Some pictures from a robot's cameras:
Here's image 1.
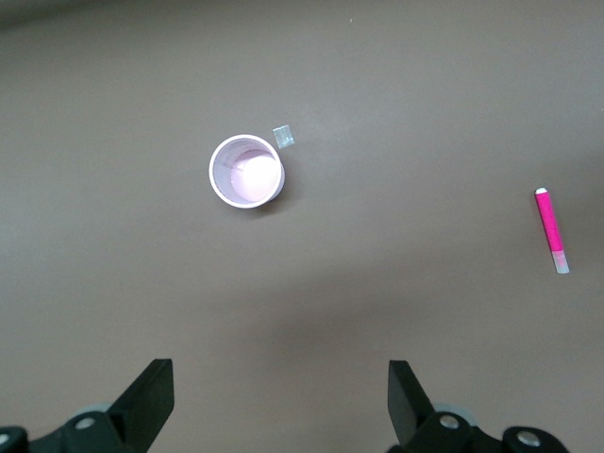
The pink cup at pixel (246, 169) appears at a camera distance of 54 centimetres.
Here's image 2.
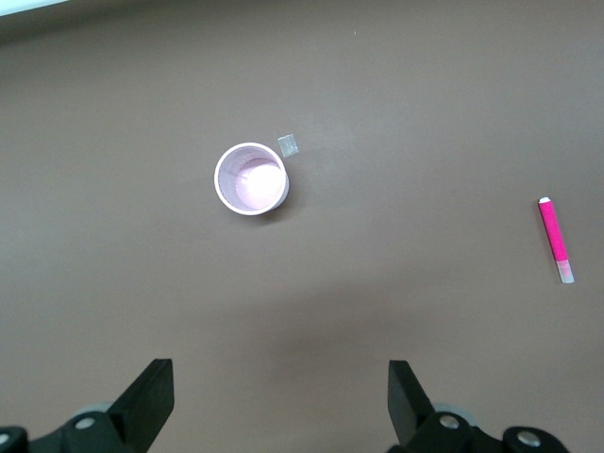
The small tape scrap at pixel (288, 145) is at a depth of 54 centimetres.
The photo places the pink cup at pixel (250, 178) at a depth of 55 centimetres.
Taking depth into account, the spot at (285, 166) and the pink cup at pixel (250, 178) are 5 centimetres apart.
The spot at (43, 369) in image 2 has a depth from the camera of 57 centimetres.
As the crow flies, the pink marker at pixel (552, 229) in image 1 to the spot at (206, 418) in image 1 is 60 centimetres.
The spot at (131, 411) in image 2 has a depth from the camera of 11 centimetres.
